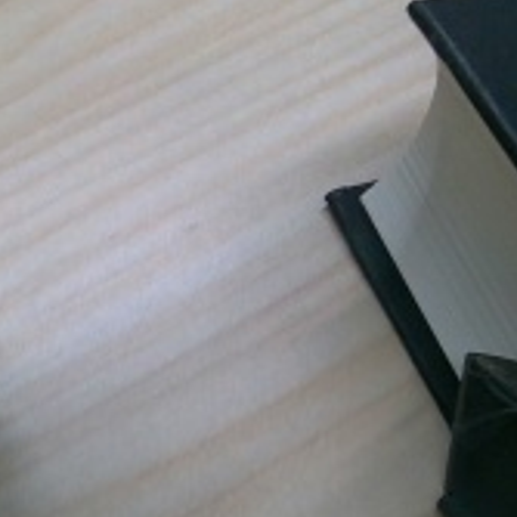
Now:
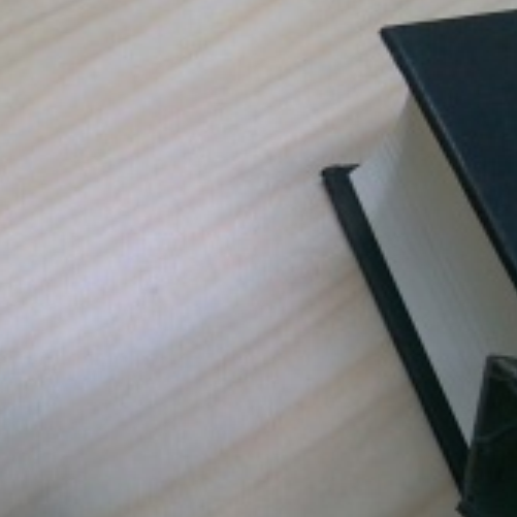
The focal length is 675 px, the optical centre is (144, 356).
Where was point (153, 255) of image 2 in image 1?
[192, 188]
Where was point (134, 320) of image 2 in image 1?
[169, 258]
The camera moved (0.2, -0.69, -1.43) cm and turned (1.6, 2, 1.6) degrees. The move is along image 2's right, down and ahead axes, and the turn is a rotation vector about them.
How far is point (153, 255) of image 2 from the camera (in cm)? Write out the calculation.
Match in image 1: (192, 188)
Lens distortion: small
Without the rotation = (192, 188) rotated by (-1.6, -2, -1.6) degrees = (164, 207)
Disparity in y = 207 − 255 = -48 px
Pixels from centre = 207 − 356 = -149 px
Depth = (focal length × move down − pixels from centre × move ahead) / disparity = (675 × (-0.69) − (-149) × (-1.43)) / (-48) = (-465.75 − 213.07) / (-48) = -678.82 / (-48) = 14.1 cm
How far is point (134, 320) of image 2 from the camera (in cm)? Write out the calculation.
Match in image 1: (169, 258)
Lens distortion: small
Without the rotation = (169, 258) rotated by (-1.6, -2, -1.6) degrees = (143, 277)
Disparity in y = 277 − 320 = -43 px
Pixels from centre = 277 − 356 = -79 px
Depth = (focal length × move down − pixels from centre × move ahead) / disparity = (675 × (-0.69) − (-79) × (-1.43)) / (-43) = (-465.75 − 112.97) / (-43) = -578.72 / (-43) = 13.5 cm
